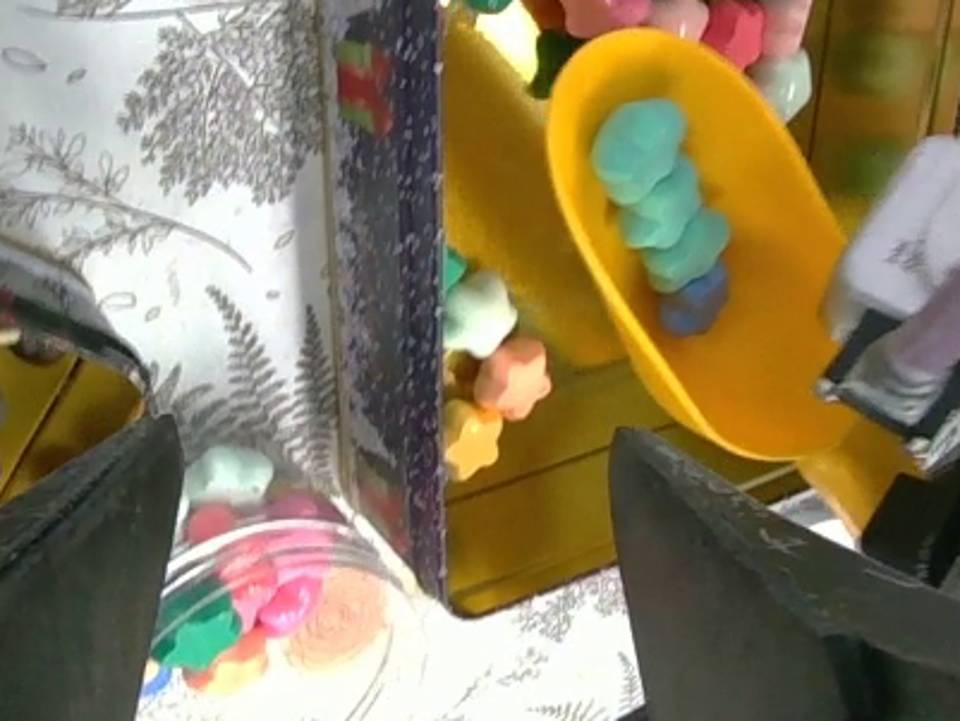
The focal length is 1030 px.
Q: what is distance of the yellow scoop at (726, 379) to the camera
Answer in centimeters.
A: The camera sees the yellow scoop at (726, 379) at a depth of 26.4 centimeters.
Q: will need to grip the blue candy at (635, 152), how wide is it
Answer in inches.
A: The span of the blue candy at (635, 152) from edge to edge is 0.9 inches.
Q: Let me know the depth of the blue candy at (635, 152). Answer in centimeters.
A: From the lens, the blue candy at (635, 152) is about 22.3 centimeters away.
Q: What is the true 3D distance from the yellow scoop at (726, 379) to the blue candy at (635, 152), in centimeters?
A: The direct distance between the yellow scoop at (726, 379) and the blue candy at (635, 152) works out to 7.4 centimeters.
